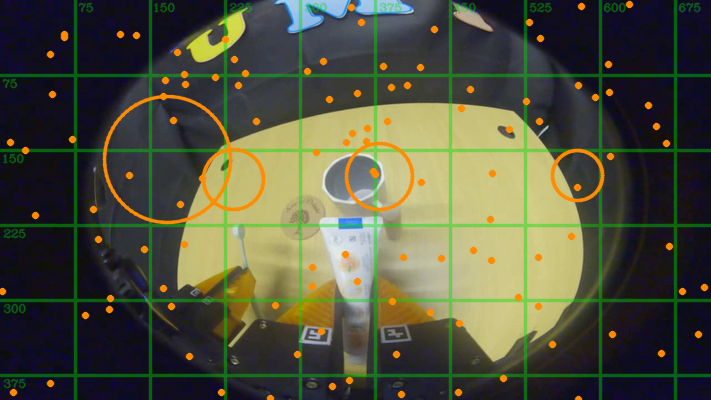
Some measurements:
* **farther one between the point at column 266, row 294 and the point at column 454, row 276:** point at column 266, row 294
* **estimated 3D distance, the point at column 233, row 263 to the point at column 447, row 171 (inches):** 17.8
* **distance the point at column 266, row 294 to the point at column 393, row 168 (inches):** 13.3
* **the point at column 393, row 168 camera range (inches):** 12.6
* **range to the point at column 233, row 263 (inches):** 11.4
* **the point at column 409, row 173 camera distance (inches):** 12.2
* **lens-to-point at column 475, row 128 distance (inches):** 12.9
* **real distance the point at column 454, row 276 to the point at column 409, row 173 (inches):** 8.3
